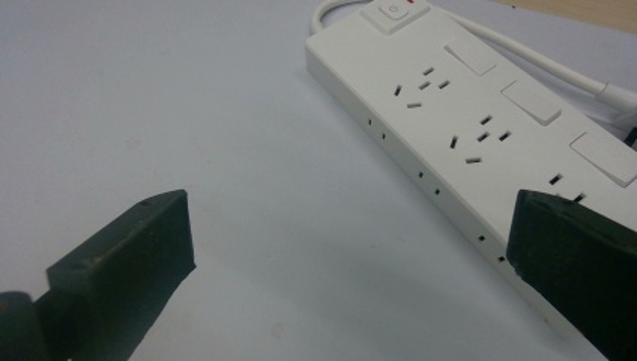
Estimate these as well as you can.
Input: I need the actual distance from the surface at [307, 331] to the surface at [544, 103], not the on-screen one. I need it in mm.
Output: 171
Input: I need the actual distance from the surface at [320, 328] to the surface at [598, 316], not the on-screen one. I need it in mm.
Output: 118
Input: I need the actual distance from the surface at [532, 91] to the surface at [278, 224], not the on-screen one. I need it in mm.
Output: 160
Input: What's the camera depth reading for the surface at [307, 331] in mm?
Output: 160
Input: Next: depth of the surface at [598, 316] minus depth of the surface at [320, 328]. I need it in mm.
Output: -93
